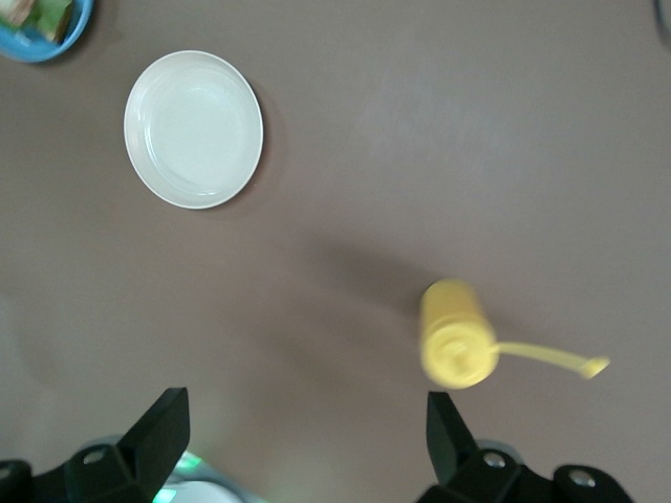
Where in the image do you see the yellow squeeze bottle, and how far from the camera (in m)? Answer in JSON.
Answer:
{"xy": [457, 333], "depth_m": 0.357}

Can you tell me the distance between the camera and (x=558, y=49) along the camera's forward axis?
0.444 metres

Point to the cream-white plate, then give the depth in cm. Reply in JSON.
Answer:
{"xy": [193, 128], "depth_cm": 54.2}

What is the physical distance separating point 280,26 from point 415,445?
1.916ft

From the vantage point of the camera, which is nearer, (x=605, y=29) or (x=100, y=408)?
(x=605, y=29)

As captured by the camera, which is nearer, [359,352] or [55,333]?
[359,352]

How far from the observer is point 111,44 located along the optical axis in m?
0.547

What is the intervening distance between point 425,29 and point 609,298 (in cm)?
38.5

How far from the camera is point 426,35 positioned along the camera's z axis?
468 millimetres

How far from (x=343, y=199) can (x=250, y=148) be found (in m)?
0.139

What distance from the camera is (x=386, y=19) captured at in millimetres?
474

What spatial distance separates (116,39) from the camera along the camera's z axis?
0.544 m

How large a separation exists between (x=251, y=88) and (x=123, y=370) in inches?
18.85

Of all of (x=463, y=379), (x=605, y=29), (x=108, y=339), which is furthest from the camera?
(x=108, y=339)

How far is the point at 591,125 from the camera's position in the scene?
0.451 metres

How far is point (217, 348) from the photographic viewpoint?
60.1 centimetres

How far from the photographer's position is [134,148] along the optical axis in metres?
0.551

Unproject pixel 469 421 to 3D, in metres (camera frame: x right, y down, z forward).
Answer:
(0.177, 0.228, 0.544)

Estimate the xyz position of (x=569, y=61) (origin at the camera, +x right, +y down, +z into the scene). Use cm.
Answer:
(25.6, -21.2, 44.4)
